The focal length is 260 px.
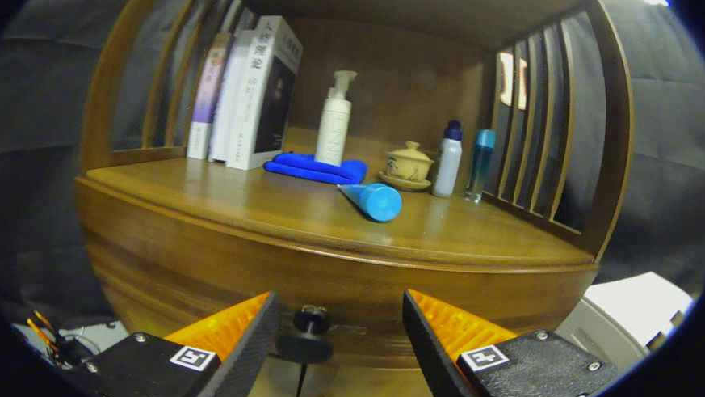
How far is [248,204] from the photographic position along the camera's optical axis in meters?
0.197

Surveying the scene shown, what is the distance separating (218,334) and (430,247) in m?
0.141

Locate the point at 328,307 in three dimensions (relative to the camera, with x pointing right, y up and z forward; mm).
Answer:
(-15, -83, 160)

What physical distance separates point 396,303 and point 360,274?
3.5 centimetres

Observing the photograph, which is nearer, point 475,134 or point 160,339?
point 160,339

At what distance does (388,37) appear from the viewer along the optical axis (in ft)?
1.413

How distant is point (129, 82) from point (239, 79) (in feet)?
2.085

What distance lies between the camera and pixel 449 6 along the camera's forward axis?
0.296 metres

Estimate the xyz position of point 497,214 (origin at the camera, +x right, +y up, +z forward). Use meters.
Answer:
(0.194, -0.027, 0.317)

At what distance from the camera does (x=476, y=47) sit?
424mm

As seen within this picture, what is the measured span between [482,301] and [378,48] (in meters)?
0.505

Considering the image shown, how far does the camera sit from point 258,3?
0.350 meters

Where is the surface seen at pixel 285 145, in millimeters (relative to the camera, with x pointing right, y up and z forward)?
(-127, 114, 483)

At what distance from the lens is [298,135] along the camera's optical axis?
0.480m

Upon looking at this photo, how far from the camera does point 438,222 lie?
24.0cm

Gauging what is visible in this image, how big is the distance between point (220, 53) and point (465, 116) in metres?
0.460

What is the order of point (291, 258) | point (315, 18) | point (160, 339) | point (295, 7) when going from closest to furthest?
point (160, 339) → point (291, 258) → point (295, 7) → point (315, 18)

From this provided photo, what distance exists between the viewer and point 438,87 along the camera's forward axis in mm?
458

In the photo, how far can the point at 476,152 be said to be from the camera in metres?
0.407

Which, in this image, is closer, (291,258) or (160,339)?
(160,339)

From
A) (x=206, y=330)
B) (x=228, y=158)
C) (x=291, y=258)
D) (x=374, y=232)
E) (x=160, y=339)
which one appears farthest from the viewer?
(x=228, y=158)

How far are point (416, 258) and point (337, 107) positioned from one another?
0.297m

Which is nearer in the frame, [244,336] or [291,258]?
[244,336]
